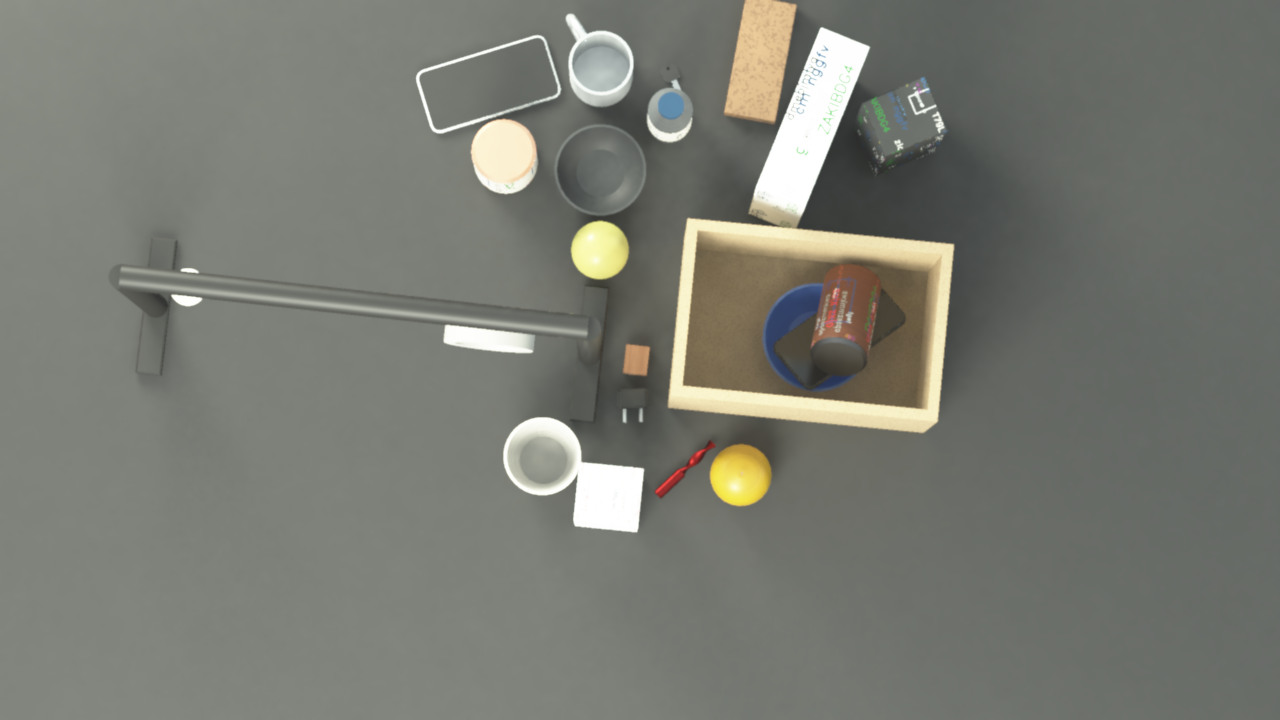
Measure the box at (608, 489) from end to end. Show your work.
Actual size ≈ 7.0 cm
Edge pixels: (605, 528), (611, 466)
Apparent size = √((611 - 605)² + (528 - 466)²) = 62 px
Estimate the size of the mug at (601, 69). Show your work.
Actual size ≈ 9.0 cm
Edge pixels: (599, 31), (603, 106)
Apparent size = √((603 - 599)² + (106 - 31)²) = 75 px
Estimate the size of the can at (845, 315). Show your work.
Actual size ≈ 13.3 cm
Edge pixels: (835, 375), (855, 264)
Apparent size = √((855 - 835)² + (375 - 264)²) = 113 px
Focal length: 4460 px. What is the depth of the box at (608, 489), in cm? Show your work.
Distance = focal length × actual size / apparent size = 4460 × 7.0 / 62 = 503.5 cm
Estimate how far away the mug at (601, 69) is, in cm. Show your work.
Distance = focal length × actual size / apparent size = 4460 × 9.0 / 75 = 535.2 cm
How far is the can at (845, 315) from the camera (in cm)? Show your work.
Distance = focal length × actual size / apparent size = 4460 × 13.3 / 113 = 524.9 cm
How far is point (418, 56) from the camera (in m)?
5.241
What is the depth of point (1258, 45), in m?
5.249
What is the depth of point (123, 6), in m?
5.243
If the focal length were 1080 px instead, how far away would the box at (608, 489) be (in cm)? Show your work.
Distance = focal length × actual size / apparent size = 1080 × 7.0 / 62 = 121.9 cm
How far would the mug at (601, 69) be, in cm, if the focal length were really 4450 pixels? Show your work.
Distance = focal length × actual size / apparent size = 4450 × 9.0 / 75 = 534.0 cm
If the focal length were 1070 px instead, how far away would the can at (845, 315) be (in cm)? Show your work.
Distance = focal length × actual size / apparent size = 1070 × 13.3 / 113 = 125.9 cm
